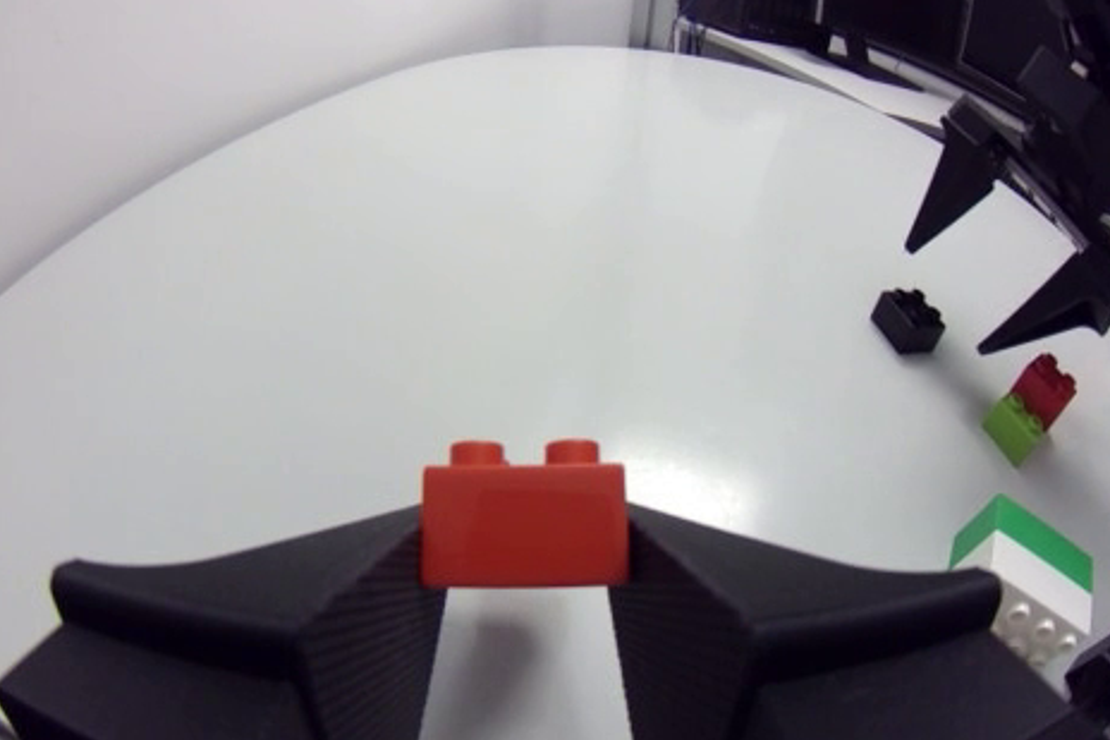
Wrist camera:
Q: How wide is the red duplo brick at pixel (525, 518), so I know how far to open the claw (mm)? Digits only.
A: 20
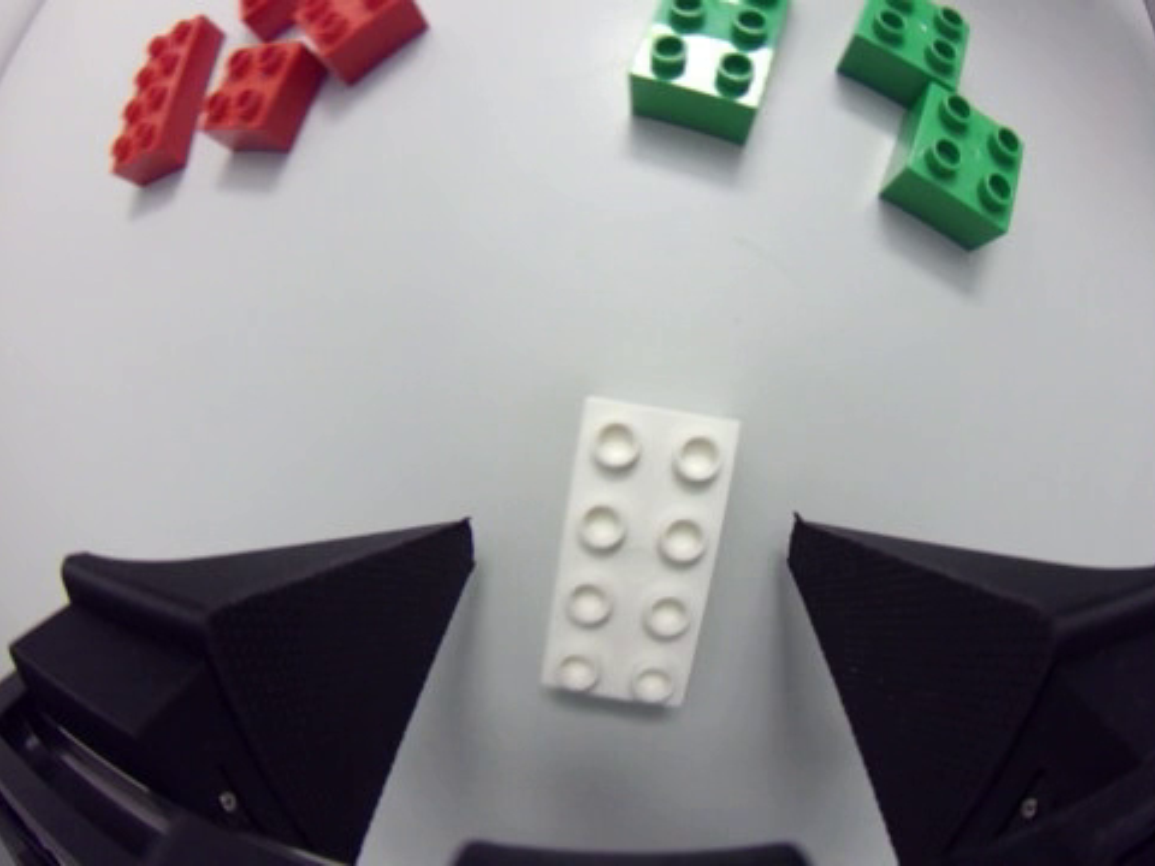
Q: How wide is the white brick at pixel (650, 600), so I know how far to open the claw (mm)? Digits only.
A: 31
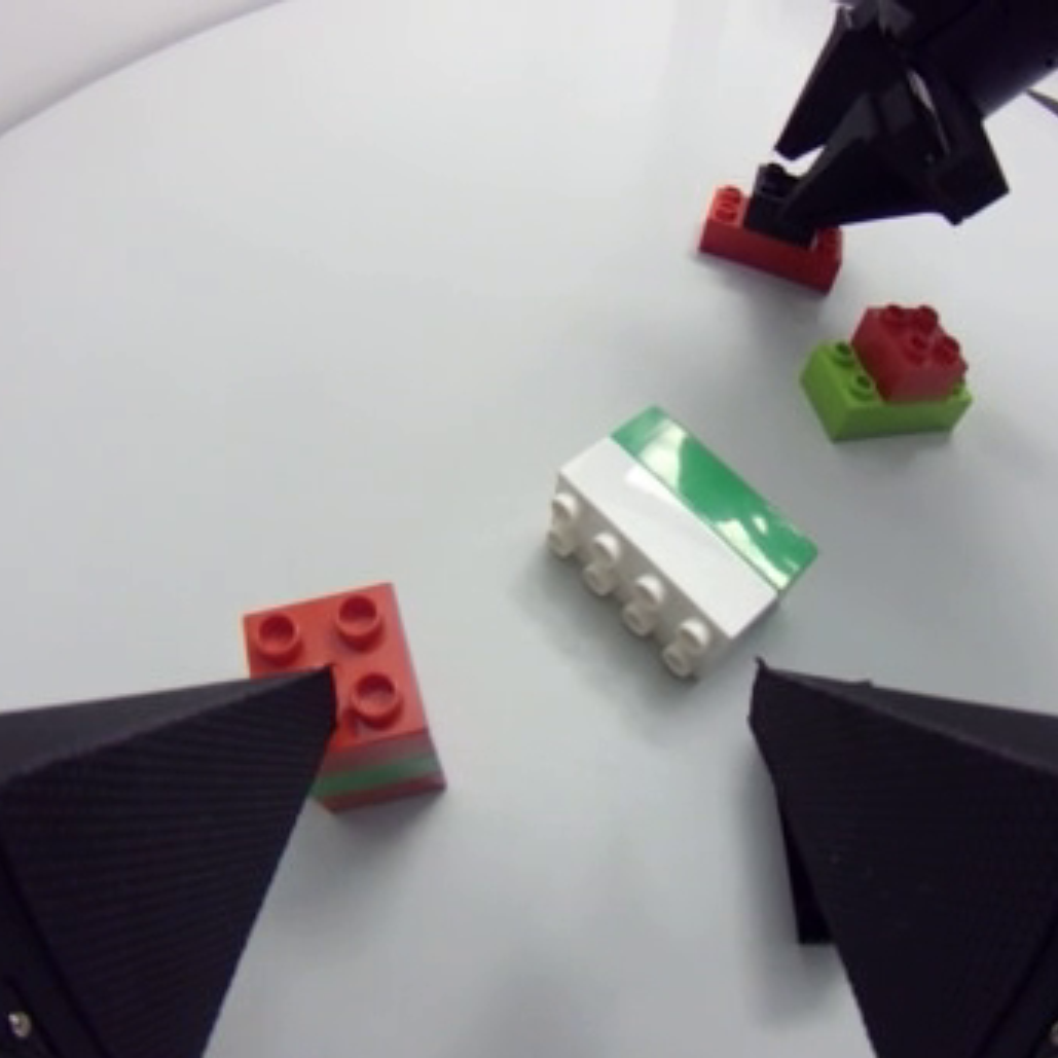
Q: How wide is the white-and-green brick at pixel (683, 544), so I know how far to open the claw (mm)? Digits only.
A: 63
